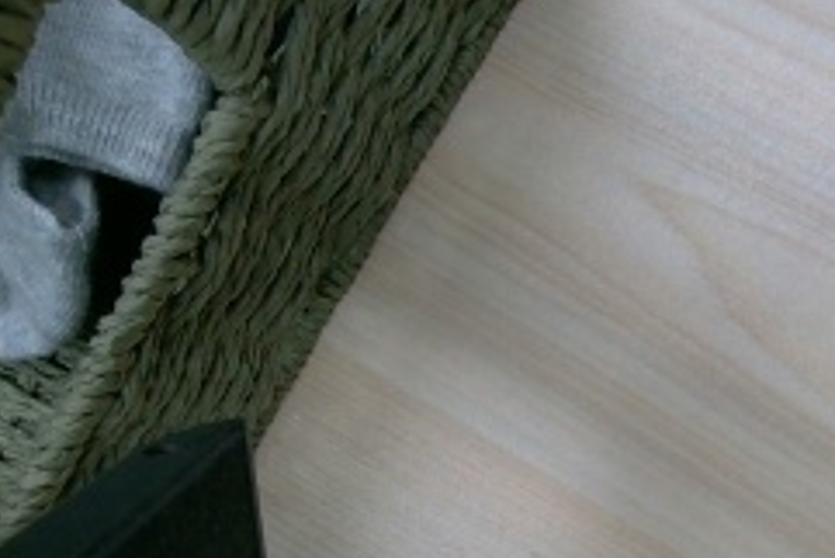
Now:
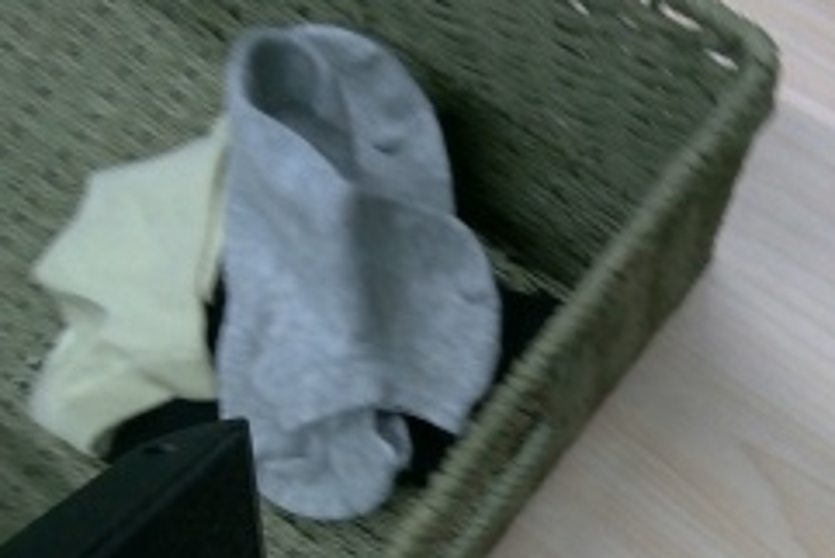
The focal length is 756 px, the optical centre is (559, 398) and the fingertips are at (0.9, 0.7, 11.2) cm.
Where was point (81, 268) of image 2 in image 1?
out of view
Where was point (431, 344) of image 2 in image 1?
[111, 57]
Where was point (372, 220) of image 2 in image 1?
out of view
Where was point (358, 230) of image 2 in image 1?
out of view
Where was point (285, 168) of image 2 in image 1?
out of view
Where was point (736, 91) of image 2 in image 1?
out of view
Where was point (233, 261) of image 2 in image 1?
out of view
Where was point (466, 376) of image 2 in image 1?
[168, 93]
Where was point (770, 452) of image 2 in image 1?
[682, 191]
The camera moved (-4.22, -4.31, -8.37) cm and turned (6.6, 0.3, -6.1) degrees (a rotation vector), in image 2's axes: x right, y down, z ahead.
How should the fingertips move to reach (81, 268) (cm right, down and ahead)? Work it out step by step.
Match in image 1: out of view, so can't triangulate
Depth ≈ 26.1 cm
Right of the camera ≈ -16.7 cm
Down from the camera ≈ -4.5 cm
Offset = (right, down, depth) - fingertips = (-16.7, -4.5, 26.1) - (0.9, 0.7, 11.2) = (-17.6, -5.2, 14.9) cm
Between the fingers? no
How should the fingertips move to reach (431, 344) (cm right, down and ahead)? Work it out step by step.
Match in image 1: (111, 57)
Lens distortion: small
Without the rotation = (111, 57) rotated by (-6.6, -0.3, 6.1) degrees = (159, 113)
Shift in x = 159 - 431 = -272 px
Pixels from centre = 159 - 559 = -400 px
Depth = (focal length · move right - pixels from centre · move ahead) / shift = (756 · (-4.22) - (-400) · (-8.37)) / (-272) = (-3190.32 - 3348) / (-272) = -6538.32 / (-272) = 24.0 cm
Right of the camera = (x - centre x) · depth / focal length = (431 - 559) · 24.0 / 756 = -4.1 cm
Down from the camera = (y - centre y) · depth / focal length = (344 - 398) · 24.0 / 756 = -1.7 cm
Offset = (right, down, depth) - fingertips = (-4.1, -1.7, 24.0) - (0.9, 0.7, 11.2) = (-5.0, -2.4, 12.8) cm
Between the fingers? no
